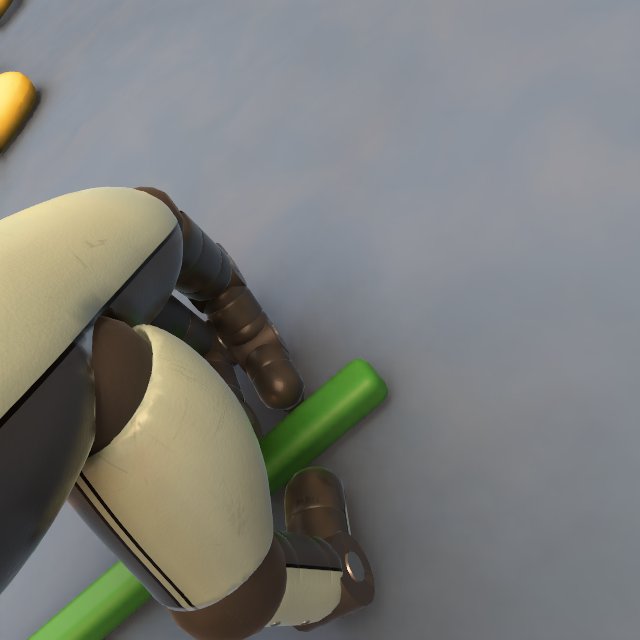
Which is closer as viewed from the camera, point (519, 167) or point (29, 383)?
point (29, 383)

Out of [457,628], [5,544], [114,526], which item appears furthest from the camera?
[457,628]

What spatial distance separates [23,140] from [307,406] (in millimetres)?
364

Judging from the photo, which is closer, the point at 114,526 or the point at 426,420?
the point at 114,526

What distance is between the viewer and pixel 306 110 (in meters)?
0.261

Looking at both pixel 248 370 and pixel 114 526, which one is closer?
pixel 114 526

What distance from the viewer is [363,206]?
0.213 m

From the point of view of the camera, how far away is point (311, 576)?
0.397ft

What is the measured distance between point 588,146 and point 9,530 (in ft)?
0.568

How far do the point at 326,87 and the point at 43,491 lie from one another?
230 millimetres

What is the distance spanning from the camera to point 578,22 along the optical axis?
0.203 m

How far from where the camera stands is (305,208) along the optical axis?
22.9 centimetres

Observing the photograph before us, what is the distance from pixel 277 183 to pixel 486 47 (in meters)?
0.093

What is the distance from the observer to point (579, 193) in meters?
0.170

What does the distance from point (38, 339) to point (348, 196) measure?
0.160 metres

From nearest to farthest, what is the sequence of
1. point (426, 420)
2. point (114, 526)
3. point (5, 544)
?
point (5, 544)
point (114, 526)
point (426, 420)

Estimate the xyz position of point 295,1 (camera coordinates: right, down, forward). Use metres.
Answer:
(-0.013, -0.166, 0.317)

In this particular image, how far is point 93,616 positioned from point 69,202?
0.123 meters

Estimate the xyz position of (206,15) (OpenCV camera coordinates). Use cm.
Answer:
(-6.9, -18.5, 36.9)

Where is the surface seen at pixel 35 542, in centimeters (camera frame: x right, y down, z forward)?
(-3.3, 2.6, 7.0)

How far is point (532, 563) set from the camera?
0.130m

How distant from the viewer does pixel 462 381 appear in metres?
0.160

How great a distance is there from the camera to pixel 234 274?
17.8 centimetres
